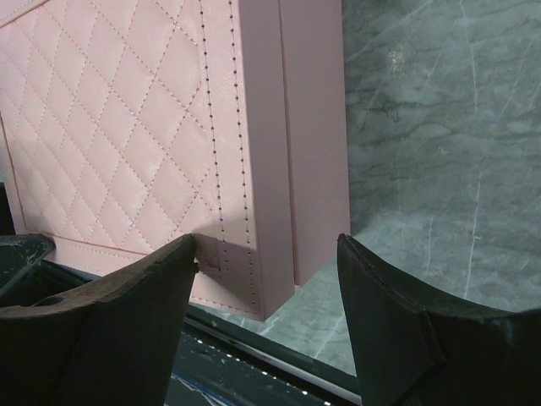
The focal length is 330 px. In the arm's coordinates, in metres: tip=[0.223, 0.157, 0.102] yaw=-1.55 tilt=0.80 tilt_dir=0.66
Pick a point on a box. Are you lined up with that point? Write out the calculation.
Box: at (127, 110)
Spot straight below the gripper: (264, 242)
Gap right in the picture: about -0.066 m
Gap up in the picture: about 0.057 m
Picture right, in the arm's axes = (cos(yaw), sin(yaw)) = (cos(-1.55), sin(-1.55)) = (0.021, -1.000)
Picture up, in the arm's axes = (-sin(yaw), cos(yaw)) = (1.000, 0.021)
Move = gap right * picture right + gap up * picture up = -0.066 * (0.021, -1.000) + 0.057 * (1.000, 0.021) = (0.056, 0.067) m
Goal = tip + move = (0.223, 0.157) + (0.056, 0.067) = (0.279, 0.224) m
Length of the move = sqrt(0.056^2 + 0.067^2) = 0.087 m
Lined up (within 0.02 m)? 0.087 >= 0.02, so no
